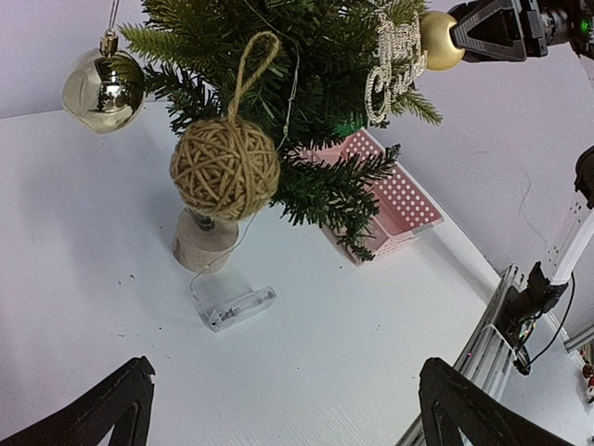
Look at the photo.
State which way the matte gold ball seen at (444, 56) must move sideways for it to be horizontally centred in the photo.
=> left
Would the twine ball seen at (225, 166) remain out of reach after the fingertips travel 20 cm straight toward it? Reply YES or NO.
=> NO
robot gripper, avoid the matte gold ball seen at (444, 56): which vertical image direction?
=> down
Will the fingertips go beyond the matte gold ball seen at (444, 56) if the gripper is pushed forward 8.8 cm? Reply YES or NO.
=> NO
